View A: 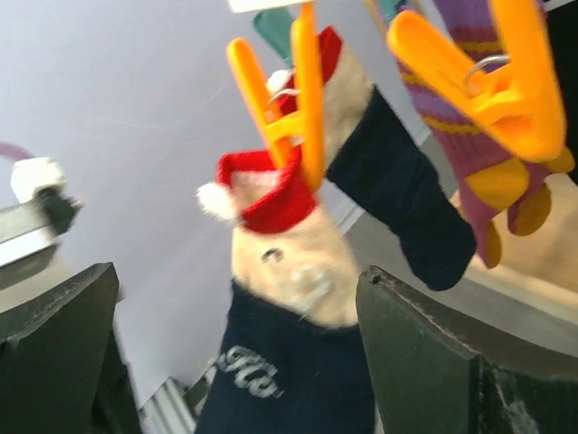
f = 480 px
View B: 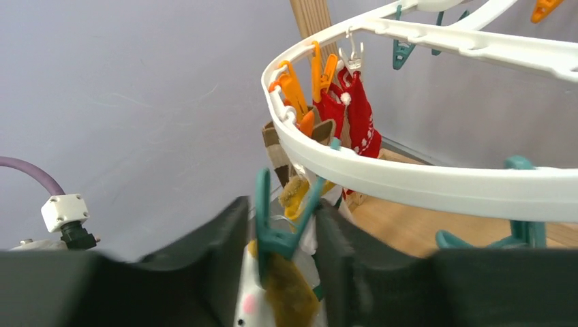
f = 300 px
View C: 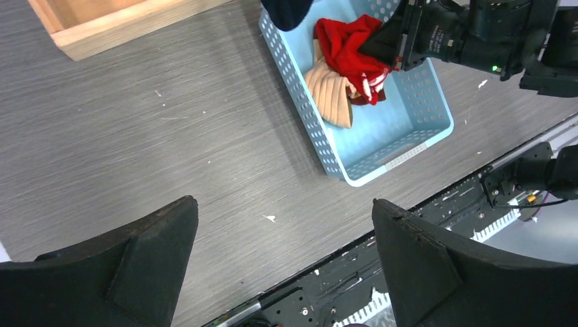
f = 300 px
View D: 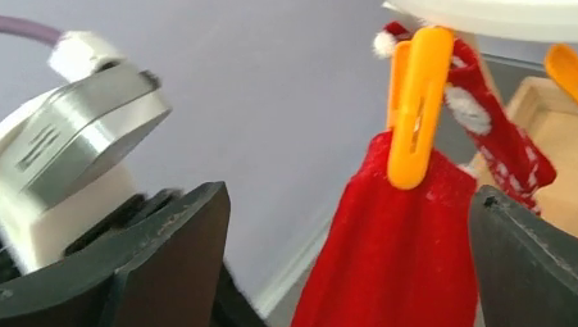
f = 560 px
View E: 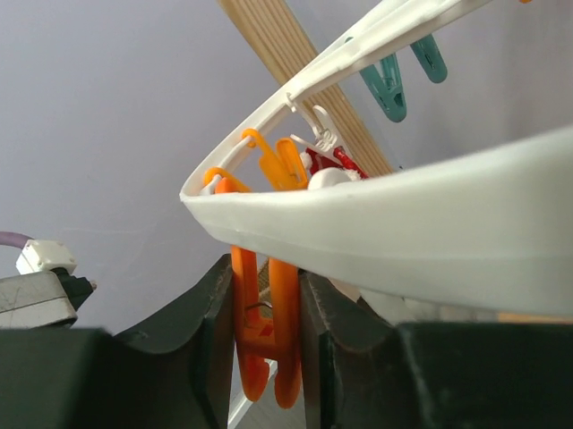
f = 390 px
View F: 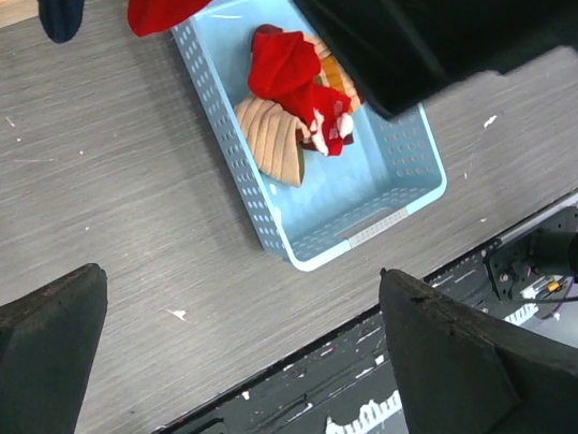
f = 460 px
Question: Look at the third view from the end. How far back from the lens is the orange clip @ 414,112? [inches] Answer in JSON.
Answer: {"estimate_in": 7.7}

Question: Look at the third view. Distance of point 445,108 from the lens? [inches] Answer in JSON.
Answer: {"estimate_in": 18.0}

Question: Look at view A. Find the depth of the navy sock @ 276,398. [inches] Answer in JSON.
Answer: {"estimate_in": 7.8}

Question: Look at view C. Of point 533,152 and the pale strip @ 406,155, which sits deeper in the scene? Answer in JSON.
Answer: {"estimate": "point 533,152"}

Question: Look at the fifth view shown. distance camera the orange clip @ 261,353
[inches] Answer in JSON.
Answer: {"estimate_in": 4.9}

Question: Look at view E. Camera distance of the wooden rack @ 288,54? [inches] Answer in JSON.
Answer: {"estimate_in": 13.7}

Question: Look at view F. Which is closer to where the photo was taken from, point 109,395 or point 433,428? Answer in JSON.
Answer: {"estimate": "point 433,428"}

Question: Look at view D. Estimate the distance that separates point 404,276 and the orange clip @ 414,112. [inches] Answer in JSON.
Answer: {"estimate_in": 2.5}

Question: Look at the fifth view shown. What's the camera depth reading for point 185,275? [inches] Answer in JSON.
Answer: {"estimate_in": 24.7}

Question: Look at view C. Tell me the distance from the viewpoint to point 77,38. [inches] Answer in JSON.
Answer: {"estimate_in": 13.4}

